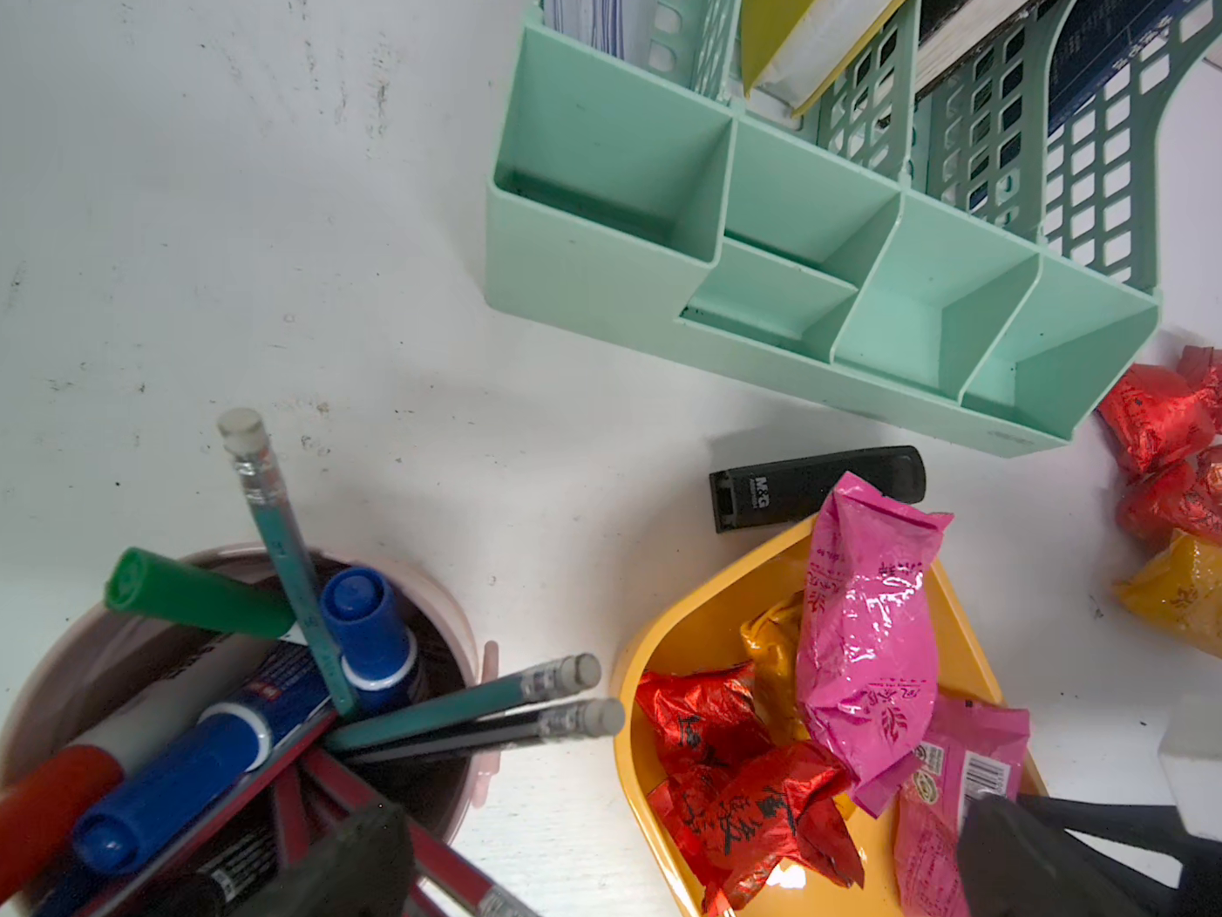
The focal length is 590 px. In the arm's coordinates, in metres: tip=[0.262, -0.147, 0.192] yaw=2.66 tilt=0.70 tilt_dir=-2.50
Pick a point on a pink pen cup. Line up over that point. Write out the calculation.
Pink pen cup: at (51, 669)
Spot straight below the gripper: (549, 675)
Offset right in the image: about -0.120 m
Offset up in the image: about 0.020 m
Image right, in the arm's axes = (cos(yaw), sin(yaw)) = (cos(2.66), sin(2.66)) = (-0.886, 0.463)
Image up, in the arm's axes = (-sin(yaw), cos(yaw)) = (-0.463, -0.886)
Move = offset right * image right + offset up * image up = -0.120 * (-0.886, 0.463) + 0.020 * (-0.463, -0.886) = (0.097, -0.073) m
Goal = tip + move = (0.262, -0.147) + (0.097, -0.073) = (0.359, -0.220) m
Distance to move = sqrt(0.097^2 + (-0.073)^2) = 0.121 m
Lined up before the move (within 0.02 m)? 0.121 >= 0.02, so no
